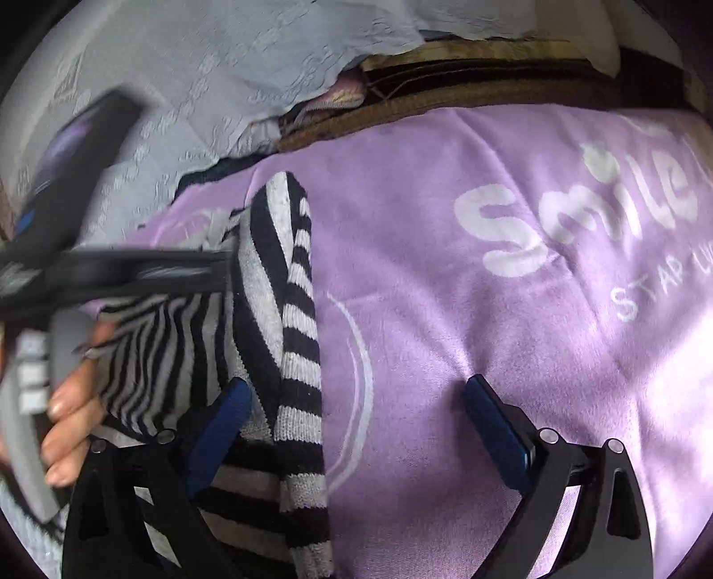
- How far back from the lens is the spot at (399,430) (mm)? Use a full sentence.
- From the viewpoint of this photo, the spot at (399,430) is 104 mm away.
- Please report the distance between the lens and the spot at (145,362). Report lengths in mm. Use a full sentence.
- Relative to the camera, the spot at (145,362) sits at a depth of 179 mm.
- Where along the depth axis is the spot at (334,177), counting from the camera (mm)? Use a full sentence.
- The camera is separated from the spot at (334,177) by 226 mm.
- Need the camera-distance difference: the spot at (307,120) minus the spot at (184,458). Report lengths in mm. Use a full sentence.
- The depth of the spot at (307,120) exceeds that of the spot at (184,458) by 380 mm.
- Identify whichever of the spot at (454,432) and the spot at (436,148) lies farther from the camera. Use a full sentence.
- Depth comparison of the spot at (454,432) and the spot at (436,148): the farther is the spot at (436,148).
